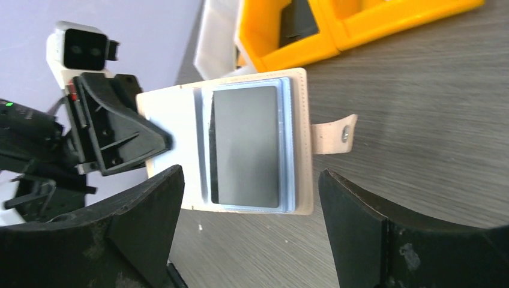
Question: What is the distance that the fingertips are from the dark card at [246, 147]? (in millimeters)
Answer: 37 mm.

